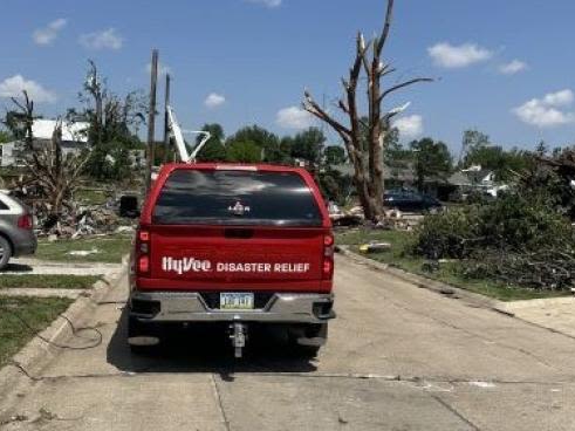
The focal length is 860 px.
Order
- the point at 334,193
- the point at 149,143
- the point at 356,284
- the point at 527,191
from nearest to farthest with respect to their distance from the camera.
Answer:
1. the point at 356,284
2. the point at 527,191
3. the point at 149,143
4. the point at 334,193

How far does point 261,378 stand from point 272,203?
5.67ft

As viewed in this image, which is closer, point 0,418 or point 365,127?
point 0,418

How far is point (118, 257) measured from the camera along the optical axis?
2071 cm

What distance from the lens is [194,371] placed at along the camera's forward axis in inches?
337

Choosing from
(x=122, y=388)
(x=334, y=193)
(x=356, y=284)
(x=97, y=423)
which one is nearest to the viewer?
(x=97, y=423)

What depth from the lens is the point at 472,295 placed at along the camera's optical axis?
15980 mm

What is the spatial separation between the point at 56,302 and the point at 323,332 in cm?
479

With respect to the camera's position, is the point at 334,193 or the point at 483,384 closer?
the point at 483,384

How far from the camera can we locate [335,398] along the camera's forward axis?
7547 millimetres

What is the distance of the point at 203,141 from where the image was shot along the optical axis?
127ft

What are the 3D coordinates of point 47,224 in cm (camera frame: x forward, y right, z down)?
(2985, -841, 31)

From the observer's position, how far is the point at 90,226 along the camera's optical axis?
30.5m

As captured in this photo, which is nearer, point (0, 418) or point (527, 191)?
point (0, 418)

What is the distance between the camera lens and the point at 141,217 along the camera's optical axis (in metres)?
8.44

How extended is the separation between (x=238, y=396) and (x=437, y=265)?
41.9 ft

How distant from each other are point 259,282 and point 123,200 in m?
3.61

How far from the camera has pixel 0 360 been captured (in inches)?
316

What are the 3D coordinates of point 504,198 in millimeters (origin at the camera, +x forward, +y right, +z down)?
(21344, 5304, -416)

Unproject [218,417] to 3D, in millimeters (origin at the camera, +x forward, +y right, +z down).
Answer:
(6808, -547, 1601)

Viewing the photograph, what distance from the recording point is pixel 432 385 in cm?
825

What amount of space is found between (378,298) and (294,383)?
774 cm

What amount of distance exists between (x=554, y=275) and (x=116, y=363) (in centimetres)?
1017
